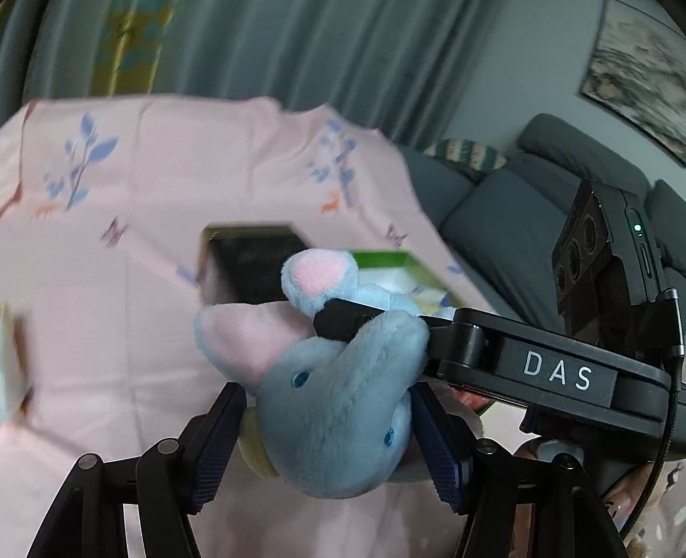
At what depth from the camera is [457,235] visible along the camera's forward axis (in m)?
0.90

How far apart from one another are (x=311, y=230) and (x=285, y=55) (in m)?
0.75

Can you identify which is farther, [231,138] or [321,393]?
[231,138]

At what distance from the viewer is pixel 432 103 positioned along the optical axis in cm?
122.0

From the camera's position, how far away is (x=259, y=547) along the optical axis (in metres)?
0.15

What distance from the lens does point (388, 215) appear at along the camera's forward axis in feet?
2.31

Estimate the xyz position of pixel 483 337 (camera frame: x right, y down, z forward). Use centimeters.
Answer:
(3.5, 1.4, 6.8)

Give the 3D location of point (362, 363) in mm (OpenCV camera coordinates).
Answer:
(6, 25, 85)

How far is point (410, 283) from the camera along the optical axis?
0.50 meters

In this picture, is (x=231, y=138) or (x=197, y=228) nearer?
(x=197, y=228)

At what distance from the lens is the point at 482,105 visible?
120.6 centimetres

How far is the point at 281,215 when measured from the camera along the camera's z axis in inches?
23.17

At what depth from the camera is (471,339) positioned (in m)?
0.07

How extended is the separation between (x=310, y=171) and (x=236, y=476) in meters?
0.61

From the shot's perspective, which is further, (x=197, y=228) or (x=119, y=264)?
(x=197, y=228)

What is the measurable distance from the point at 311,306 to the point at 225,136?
22.49 inches

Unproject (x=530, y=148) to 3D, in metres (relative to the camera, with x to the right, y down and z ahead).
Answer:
(0.714, -0.510, 0.901)

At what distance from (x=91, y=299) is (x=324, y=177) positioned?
538 millimetres

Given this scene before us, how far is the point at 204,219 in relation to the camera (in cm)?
48.4

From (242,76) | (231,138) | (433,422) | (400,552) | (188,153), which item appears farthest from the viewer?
(242,76)

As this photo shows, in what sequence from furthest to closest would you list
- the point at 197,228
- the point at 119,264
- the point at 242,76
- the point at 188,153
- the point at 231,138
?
the point at 242,76, the point at 231,138, the point at 188,153, the point at 197,228, the point at 119,264

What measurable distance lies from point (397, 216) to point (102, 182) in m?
0.66

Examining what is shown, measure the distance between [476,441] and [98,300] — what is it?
1.266 ft
